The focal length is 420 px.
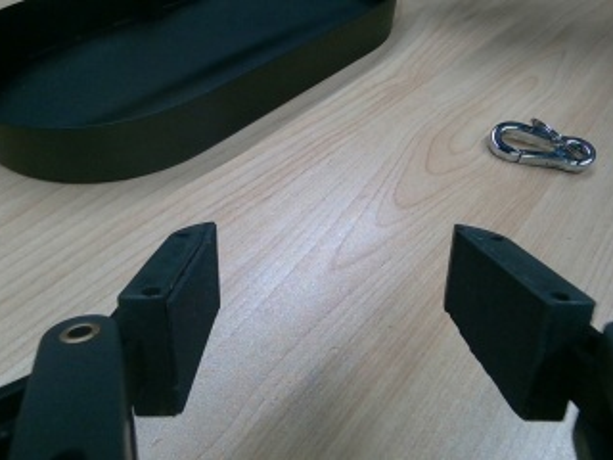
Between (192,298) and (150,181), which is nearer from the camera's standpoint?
(192,298)

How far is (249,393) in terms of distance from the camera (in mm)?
131

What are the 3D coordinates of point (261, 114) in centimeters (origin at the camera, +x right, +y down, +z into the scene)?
(-2.5, -6.3, 22.5)

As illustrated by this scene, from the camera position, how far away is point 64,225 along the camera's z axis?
172mm

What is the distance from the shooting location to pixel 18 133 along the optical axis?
16.8cm

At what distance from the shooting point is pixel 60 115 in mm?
218

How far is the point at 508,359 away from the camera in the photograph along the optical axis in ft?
0.252

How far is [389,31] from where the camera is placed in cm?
29.0

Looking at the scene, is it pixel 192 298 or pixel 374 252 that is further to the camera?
pixel 374 252

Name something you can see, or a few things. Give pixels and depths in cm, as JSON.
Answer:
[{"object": "small silver snap clip", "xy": [544, 146], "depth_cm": 20.9}]

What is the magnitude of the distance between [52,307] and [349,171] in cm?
13.7

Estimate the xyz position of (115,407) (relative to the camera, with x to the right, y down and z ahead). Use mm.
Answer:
(-24, 23, 52)

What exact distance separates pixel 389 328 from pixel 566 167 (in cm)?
12.8

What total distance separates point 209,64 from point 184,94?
0.117ft

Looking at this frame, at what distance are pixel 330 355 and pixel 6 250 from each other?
0.135m

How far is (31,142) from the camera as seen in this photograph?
171 mm

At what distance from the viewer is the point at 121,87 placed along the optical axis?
0.776ft
